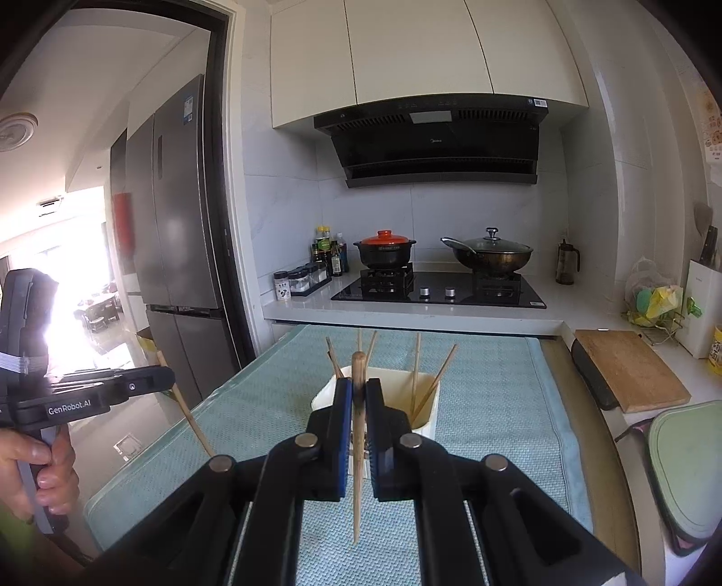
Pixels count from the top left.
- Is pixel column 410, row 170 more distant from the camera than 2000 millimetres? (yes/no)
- No.
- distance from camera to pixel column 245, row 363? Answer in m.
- 1.055 metres.
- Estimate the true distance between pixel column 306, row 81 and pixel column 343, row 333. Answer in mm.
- 1010 millimetres.
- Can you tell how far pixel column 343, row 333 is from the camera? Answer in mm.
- 853 millimetres.
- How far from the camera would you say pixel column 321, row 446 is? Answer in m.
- 0.078 metres.
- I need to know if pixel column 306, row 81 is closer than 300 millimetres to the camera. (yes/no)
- No.
